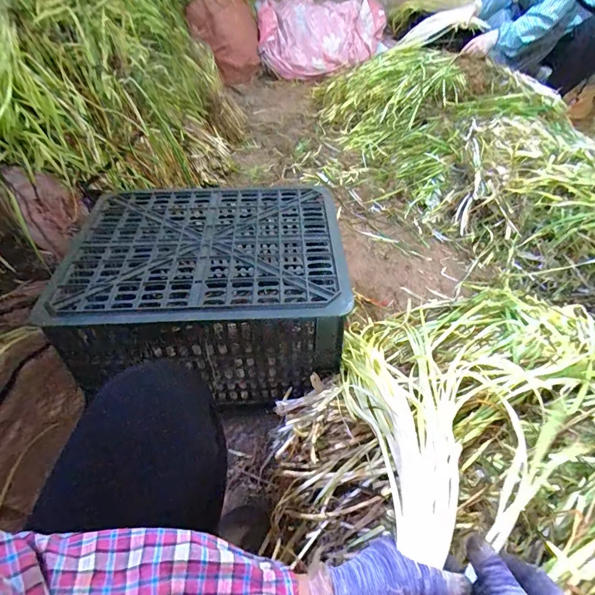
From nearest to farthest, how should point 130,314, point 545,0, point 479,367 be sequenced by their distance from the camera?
point 130,314, point 479,367, point 545,0

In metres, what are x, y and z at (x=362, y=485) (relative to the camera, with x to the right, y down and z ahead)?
(0.092, 0.266, 0.535)

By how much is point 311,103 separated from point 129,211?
1.439 metres

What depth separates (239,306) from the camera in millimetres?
577

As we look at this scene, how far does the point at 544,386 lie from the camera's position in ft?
1.932

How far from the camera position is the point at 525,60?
1.688 metres

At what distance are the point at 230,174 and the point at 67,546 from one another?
1.311m

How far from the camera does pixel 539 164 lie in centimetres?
116.0

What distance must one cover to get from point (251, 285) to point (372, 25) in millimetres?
2355

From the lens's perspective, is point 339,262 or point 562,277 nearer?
point 339,262

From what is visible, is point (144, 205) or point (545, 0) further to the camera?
point (545, 0)

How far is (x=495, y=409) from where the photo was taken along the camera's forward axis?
0.572 meters

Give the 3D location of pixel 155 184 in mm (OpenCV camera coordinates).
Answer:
(-361, -286, 956)

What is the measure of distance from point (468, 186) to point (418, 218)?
17.6 cm

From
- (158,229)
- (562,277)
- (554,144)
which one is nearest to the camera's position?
(158,229)

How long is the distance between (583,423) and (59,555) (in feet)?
2.181

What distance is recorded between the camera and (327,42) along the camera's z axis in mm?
2336

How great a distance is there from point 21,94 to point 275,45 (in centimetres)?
179.9

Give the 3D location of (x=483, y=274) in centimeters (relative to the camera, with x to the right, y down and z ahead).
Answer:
(52.3, -6.5, 106.0)

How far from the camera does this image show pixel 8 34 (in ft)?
2.398

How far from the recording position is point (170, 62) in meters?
1.189

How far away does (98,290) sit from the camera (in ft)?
1.952

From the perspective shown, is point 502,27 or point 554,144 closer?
point 554,144
